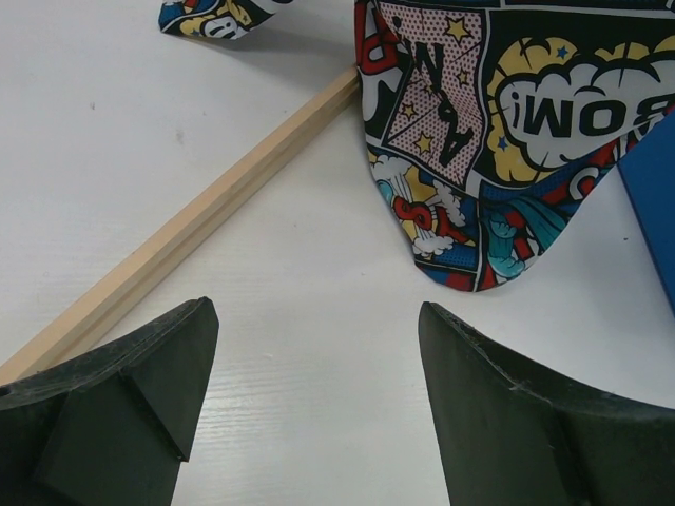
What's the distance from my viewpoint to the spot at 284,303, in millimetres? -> Approximately 351 mm
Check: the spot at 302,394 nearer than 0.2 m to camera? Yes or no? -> No
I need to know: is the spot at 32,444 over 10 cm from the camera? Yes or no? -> No
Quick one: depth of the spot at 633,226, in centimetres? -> Approximately 51.8 cm
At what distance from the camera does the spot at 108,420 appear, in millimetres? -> Approximately 79 mm
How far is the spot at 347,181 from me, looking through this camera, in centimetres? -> Approximately 42.1 cm
